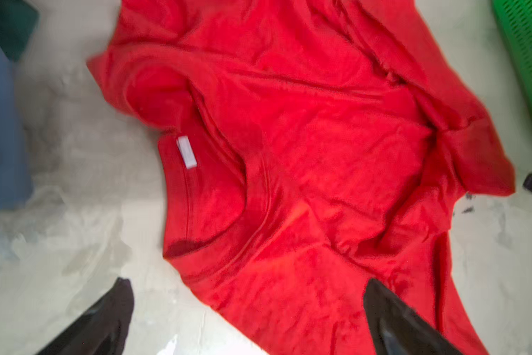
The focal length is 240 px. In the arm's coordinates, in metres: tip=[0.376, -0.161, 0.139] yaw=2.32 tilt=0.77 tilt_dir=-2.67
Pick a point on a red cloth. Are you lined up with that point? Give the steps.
Red cloth: at (314, 95)
Where the gripper would land if lowered vertically: (213, 254)
Error right in the image ~ 0.110 m
Error up in the image ~ 0.156 m
Image right, in the arm's axes = (cos(yaw), sin(yaw)) = (cos(2.32), sin(2.32)) = (-0.681, 0.732)
Image up, in the arm's axes = (-sin(yaw), cos(yaw)) = (-0.732, -0.681)
Move = error right * image right + error up * image up = 0.110 * (-0.681, 0.732) + 0.156 * (-0.732, -0.681) = (-0.189, -0.026) m
Goal = tip + move = (0.376, -0.161) + (-0.189, -0.026) = (0.187, -0.187) m
Distance to move = sqrt((-0.189)**2 + (-0.026)**2) = 0.191 m
Lined up (within 0.02 m)? 0.191 >= 0.02, so no
